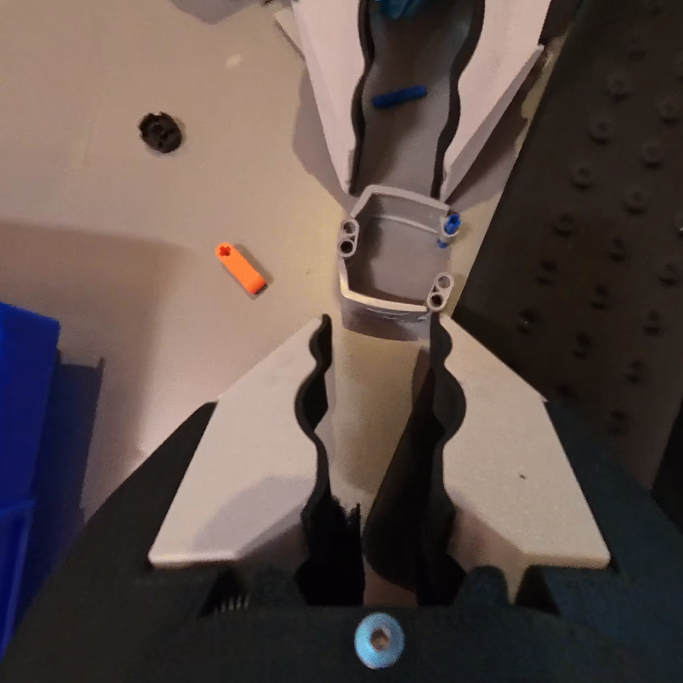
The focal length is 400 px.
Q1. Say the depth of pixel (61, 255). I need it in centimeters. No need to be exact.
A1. 19 centimeters.

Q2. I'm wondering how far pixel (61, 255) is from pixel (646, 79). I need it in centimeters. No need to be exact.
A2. 26 centimeters.

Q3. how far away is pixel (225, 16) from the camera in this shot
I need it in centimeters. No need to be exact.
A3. 20 centimeters.

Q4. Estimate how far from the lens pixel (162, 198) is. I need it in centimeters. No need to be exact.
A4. 19 centimeters.

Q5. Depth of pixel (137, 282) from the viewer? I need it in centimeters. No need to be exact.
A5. 18 centimeters.

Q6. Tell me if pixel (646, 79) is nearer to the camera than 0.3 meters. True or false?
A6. True.

